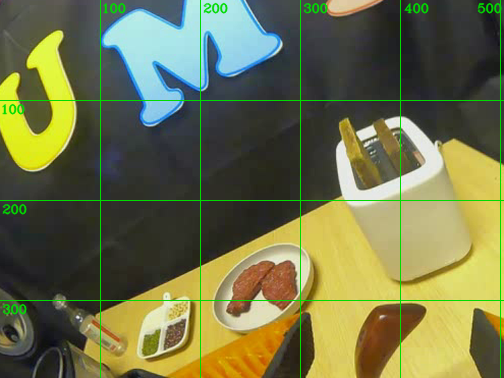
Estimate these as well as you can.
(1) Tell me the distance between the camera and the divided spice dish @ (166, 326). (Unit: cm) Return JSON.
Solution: {"result_cm": 60.4}
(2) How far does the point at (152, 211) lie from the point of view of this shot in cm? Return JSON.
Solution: {"result_cm": 81.7}
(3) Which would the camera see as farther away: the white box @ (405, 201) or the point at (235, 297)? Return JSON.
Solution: {"result": "point at (235, 297)"}
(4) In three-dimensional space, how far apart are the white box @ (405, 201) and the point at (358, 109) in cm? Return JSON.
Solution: {"result_cm": 48.3}
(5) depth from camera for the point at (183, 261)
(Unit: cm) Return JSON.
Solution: {"result_cm": 86.4}
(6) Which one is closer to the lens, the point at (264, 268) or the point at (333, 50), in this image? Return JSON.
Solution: {"result": "point at (264, 268)"}
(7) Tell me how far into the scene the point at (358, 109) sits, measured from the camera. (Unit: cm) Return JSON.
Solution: {"result_cm": 71.7}
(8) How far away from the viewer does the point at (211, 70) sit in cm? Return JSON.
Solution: {"result_cm": 69.9}
